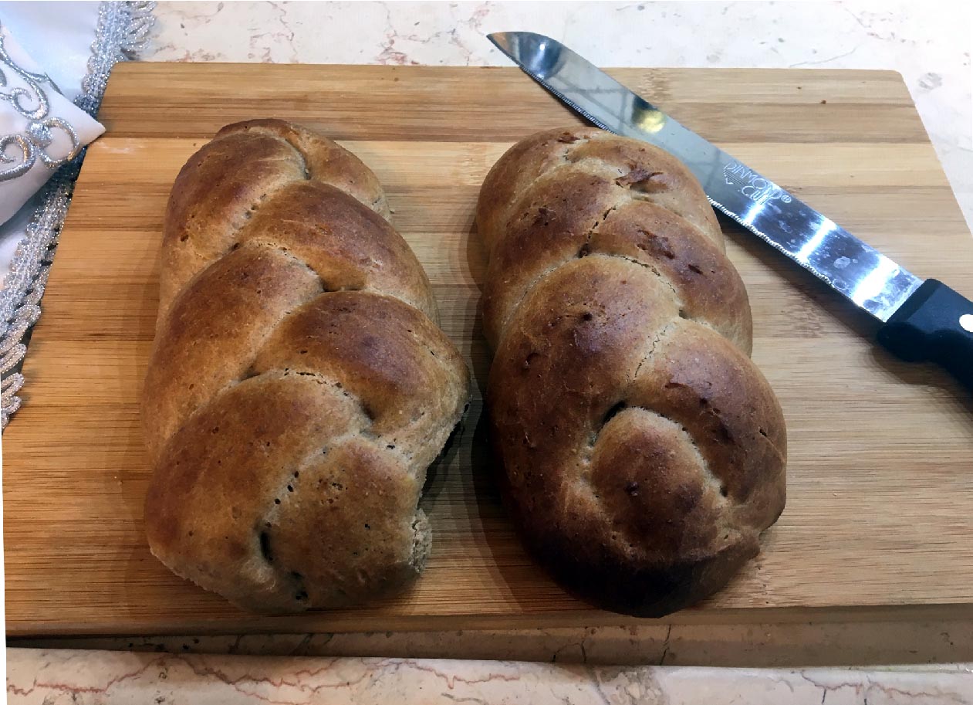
Is the braided bread loaf at [290, 377] more than 6 centimeters wide, edge to edge?
=> Yes
